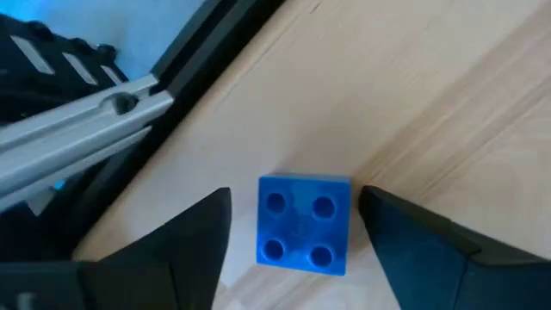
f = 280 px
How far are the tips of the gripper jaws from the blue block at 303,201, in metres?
0.014 m

